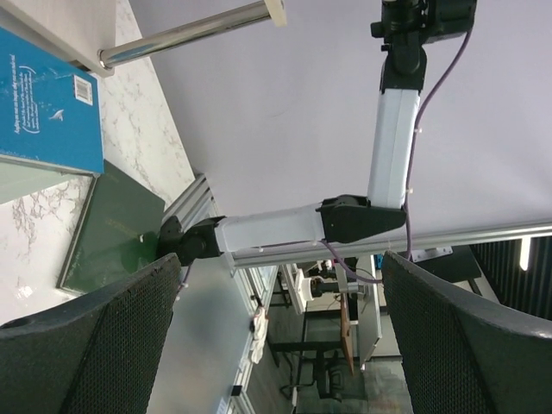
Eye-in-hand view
Along the camera's viewing axis, pixel (234, 393) is 88.5 cm out.
Relative to the camera, pixel (378, 166) sits at a depth of 52.3 cm.
Between pixel (90, 306) and pixel (419, 379), the one that comes first in depth is pixel (90, 306).
The straight-line distance between pixel (244, 165) and pixel (419, 379) is 82.2 cm.
